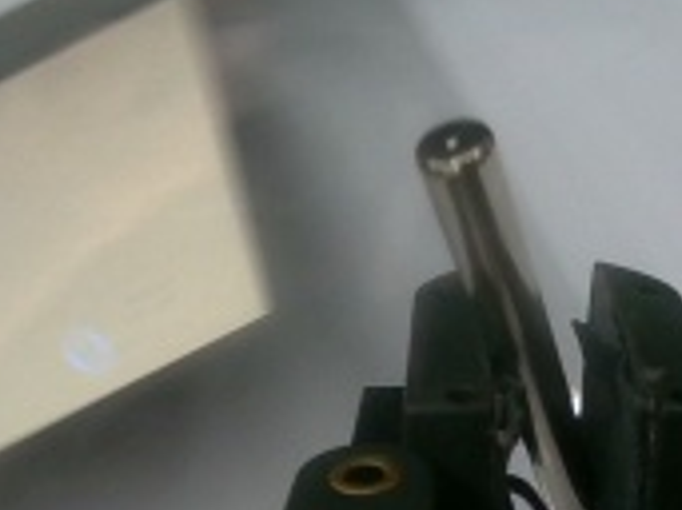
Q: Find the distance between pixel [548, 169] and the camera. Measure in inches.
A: roughly 10.8 inches
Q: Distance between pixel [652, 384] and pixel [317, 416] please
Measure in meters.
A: roughly 0.163 meters
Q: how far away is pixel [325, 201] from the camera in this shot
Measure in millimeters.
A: roughly 295 millimeters
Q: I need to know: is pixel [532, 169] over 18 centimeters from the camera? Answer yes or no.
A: yes
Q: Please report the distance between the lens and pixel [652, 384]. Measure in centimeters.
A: roughly 7.5 centimeters
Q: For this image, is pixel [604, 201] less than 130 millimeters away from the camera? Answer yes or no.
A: no
